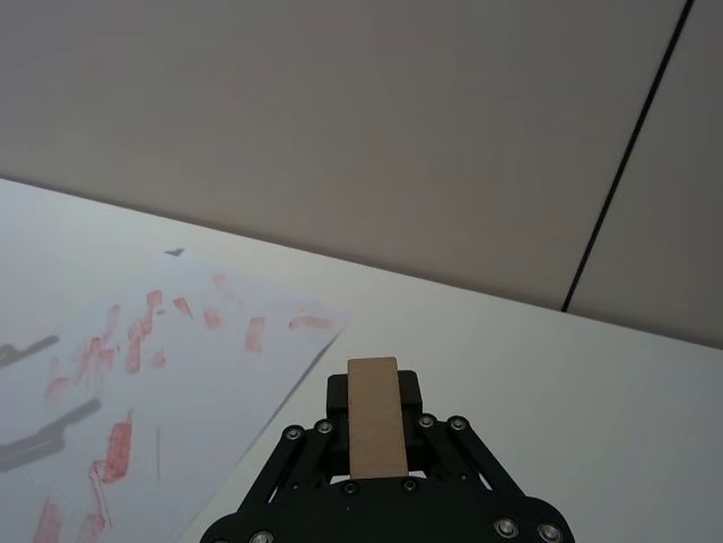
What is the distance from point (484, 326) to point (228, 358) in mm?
208

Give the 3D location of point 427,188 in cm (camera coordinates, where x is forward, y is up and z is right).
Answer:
(36.8, 6.9, 5.5)

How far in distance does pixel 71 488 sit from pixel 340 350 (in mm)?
194

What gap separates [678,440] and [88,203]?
60.0 centimetres

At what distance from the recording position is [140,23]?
368 mm

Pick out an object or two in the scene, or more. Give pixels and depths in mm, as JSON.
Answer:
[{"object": "stamp", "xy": [375, 422], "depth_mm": 147}, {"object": "paper", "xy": [193, 375], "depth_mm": 331}]

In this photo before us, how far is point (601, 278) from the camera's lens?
0.361 metres

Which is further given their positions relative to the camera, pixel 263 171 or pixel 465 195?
pixel 263 171

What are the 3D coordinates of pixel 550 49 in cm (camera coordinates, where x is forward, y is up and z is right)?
(28.1, 14.2, 12.1)

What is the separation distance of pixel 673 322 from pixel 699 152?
146 millimetres

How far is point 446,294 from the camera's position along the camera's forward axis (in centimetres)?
40.0

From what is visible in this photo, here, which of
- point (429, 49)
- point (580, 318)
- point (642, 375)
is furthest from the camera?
point (580, 318)

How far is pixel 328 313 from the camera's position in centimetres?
38.1

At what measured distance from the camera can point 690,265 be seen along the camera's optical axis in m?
0.329

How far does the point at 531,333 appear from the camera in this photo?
0.366 metres

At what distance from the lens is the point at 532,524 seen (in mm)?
101

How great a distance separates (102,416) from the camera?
12.01 inches
